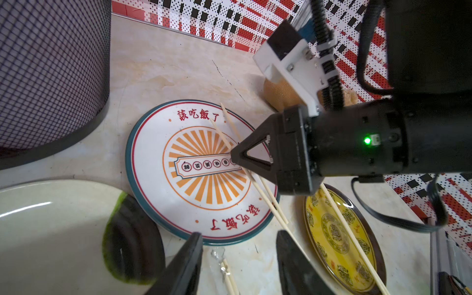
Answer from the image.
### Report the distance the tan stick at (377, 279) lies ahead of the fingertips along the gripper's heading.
2.3 in

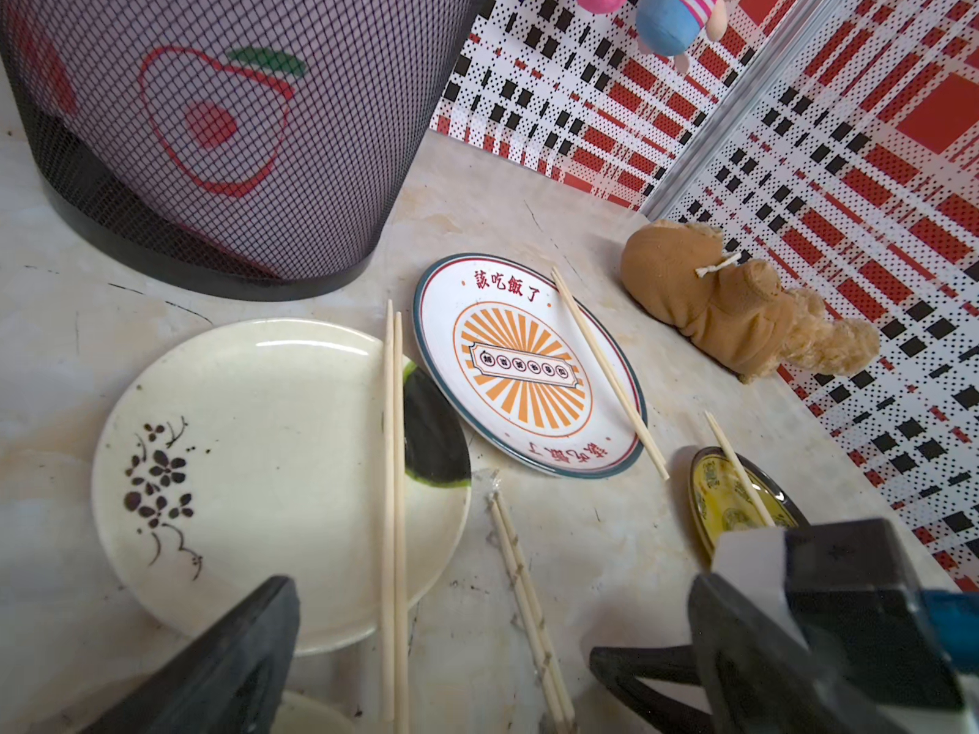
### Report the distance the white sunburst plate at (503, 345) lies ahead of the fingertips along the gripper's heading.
9.2 in

